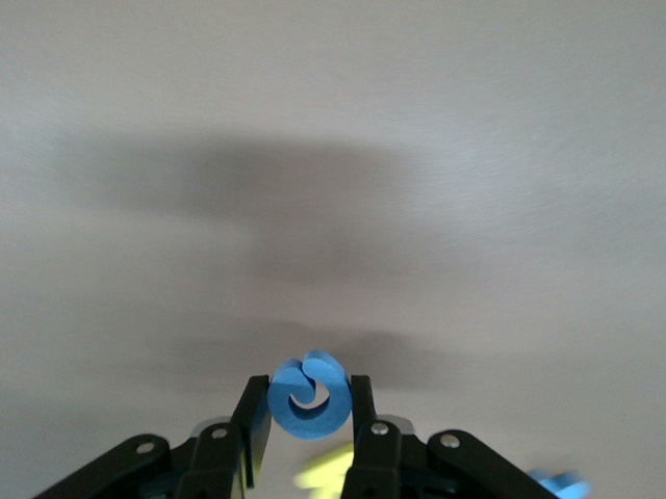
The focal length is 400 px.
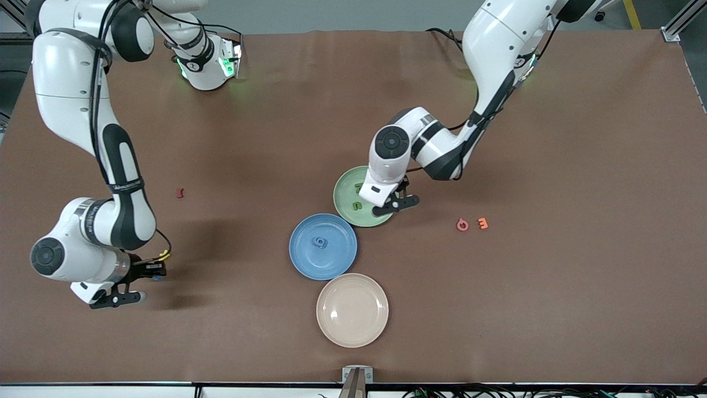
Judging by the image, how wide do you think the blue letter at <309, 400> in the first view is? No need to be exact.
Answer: 3 centimetres
